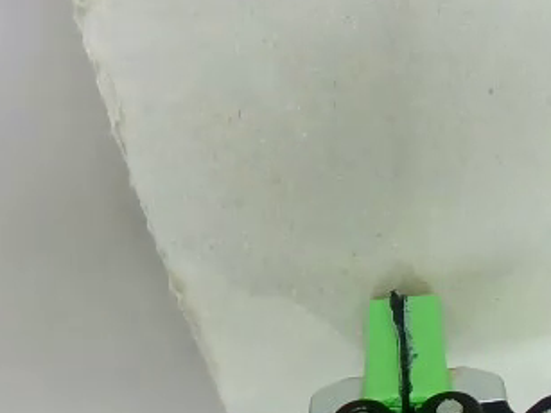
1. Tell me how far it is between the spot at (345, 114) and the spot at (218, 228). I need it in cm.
4.0 centimetres
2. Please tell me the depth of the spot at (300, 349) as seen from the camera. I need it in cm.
16.1 centimetres
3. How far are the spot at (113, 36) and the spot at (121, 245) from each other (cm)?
18.2 centimetres
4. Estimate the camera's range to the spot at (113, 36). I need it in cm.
13.3 centimetres
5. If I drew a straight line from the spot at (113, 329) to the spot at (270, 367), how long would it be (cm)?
18.5 centimetres
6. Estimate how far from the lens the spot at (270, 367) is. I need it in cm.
16.5 centimetres
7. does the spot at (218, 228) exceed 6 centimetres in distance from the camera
Yes
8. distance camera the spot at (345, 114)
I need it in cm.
13.3 centimetres
